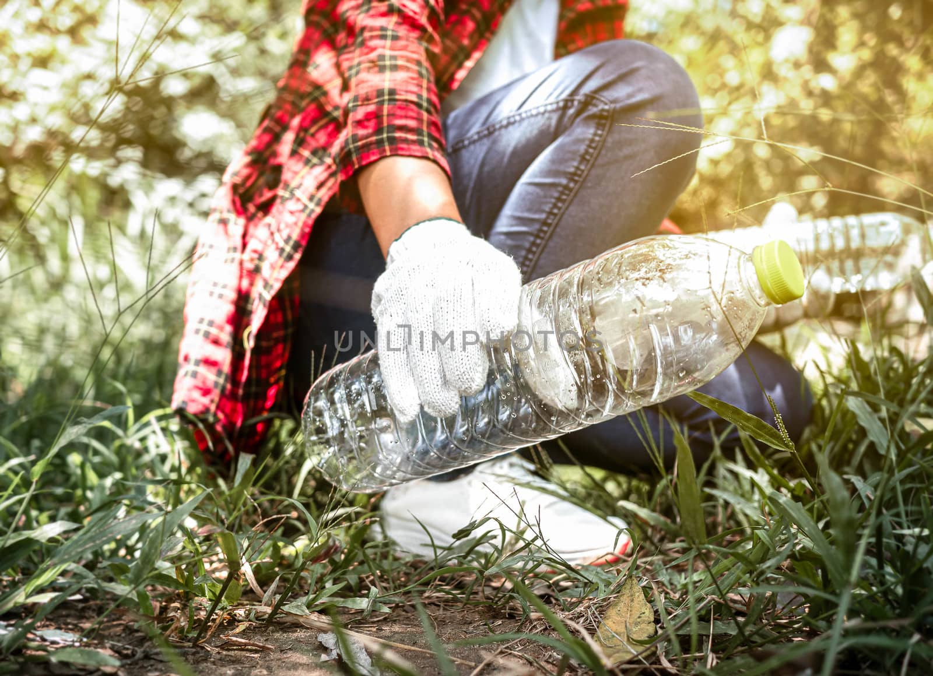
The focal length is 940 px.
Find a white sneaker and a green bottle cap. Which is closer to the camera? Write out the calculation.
White sneaker: pixel (504, 506), depth ≈ 66.6 cm
Green bottle cap: pixel (778, 271), depth ≈ 51.0 cm
Depths: 51.0 < 66.6
Closer: green bottle cap
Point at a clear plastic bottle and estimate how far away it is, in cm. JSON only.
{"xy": [571, 381], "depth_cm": 65.2}
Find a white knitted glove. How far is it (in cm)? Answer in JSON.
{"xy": [439, 315], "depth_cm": 55.8}
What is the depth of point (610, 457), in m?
0.774
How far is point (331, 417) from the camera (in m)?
0.737
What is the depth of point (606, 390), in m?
0.654
